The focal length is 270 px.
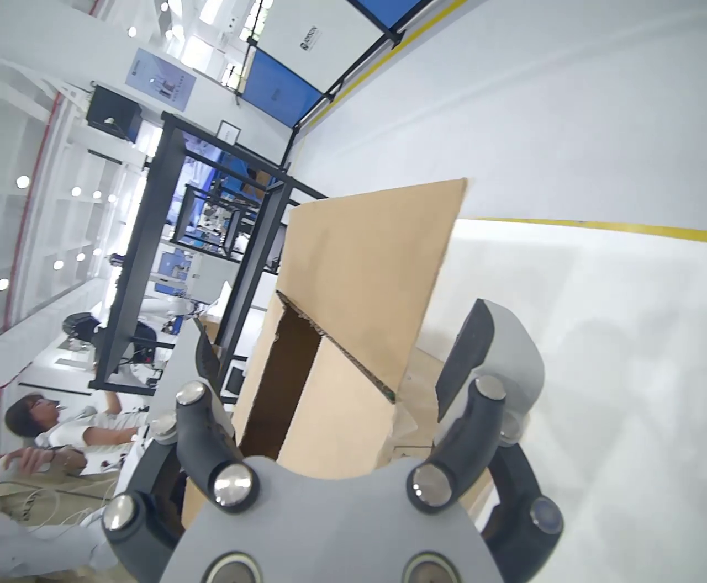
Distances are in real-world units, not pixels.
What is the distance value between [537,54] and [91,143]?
5.580 m

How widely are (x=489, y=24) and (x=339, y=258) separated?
74.25 inches

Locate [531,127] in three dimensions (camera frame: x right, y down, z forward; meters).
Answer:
(0.692, -0.612, 0.951)

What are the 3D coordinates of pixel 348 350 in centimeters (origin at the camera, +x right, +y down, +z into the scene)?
(0.0, 4.5, 19.1)

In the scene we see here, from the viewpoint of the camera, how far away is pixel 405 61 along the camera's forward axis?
1.910 meters

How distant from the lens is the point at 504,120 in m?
1.064

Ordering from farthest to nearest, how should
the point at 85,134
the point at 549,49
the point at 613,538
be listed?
1. the point at 85,134
2. the point at 549,49
3. the point at 613,538

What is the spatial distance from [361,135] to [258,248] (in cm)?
169.2

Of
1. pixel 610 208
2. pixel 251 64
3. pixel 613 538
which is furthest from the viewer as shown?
pixel 251 64

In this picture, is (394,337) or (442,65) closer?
(394,337)

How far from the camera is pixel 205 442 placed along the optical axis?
65 millimetres

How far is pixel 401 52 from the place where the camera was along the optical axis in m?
2.005

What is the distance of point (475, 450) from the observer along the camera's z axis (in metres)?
0.063

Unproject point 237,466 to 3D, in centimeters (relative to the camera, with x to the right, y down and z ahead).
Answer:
(-2.4, 3.8, 5.6)

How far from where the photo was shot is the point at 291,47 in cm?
256.0

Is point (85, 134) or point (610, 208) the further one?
point (85, 134)

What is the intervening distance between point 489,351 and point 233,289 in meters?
1.173

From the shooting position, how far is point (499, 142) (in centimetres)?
105.1

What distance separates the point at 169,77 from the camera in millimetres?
2986

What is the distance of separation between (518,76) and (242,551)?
5.197 ft

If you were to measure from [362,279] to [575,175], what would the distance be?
98.2 cm

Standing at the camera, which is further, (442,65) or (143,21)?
(143,21)

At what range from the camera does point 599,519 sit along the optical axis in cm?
16.4
